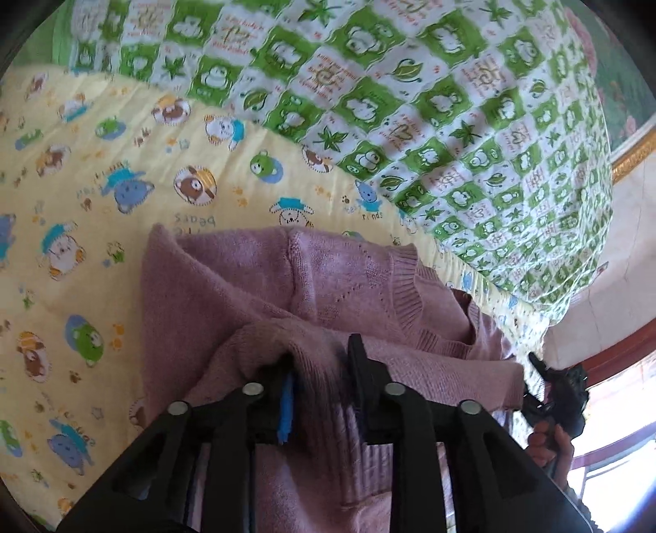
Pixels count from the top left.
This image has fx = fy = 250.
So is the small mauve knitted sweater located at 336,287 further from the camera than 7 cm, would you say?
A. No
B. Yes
B.
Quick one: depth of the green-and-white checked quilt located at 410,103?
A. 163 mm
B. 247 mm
A.
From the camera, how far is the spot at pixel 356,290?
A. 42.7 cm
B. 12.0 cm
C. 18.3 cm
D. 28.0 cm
C.
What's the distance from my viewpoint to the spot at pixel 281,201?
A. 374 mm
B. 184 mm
B.
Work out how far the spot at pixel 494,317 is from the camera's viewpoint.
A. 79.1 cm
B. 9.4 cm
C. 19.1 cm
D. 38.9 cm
D.
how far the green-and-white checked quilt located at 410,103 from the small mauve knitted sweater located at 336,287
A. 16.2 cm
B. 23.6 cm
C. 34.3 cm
A.
